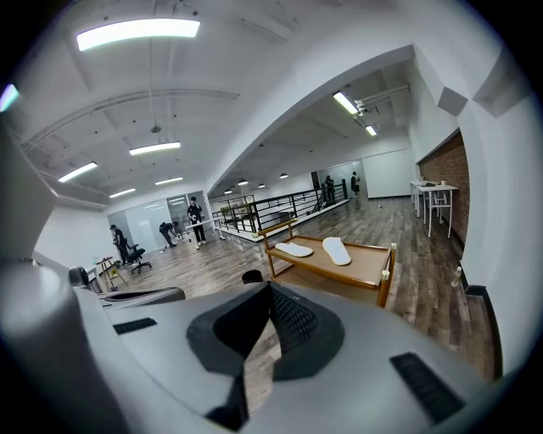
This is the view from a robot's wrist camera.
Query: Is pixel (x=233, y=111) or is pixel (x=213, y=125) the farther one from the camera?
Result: Pixel (x=213, y=125)
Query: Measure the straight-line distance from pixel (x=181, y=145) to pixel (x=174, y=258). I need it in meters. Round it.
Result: Around 3.7m
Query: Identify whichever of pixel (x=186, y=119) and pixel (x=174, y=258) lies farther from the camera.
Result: Pixel (x=174, y=258)
